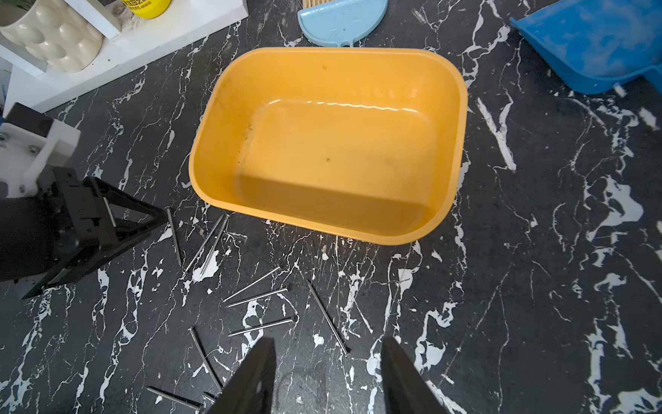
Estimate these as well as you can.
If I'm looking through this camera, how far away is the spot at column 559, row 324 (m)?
about 0.213 m

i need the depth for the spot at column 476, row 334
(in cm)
about 22.3 cm

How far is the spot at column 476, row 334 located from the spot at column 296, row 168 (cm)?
about 23.2 cm

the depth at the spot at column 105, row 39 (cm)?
about 41.8 cm

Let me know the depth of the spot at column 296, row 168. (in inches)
about 11.7 in

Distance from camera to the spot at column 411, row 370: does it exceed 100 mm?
no

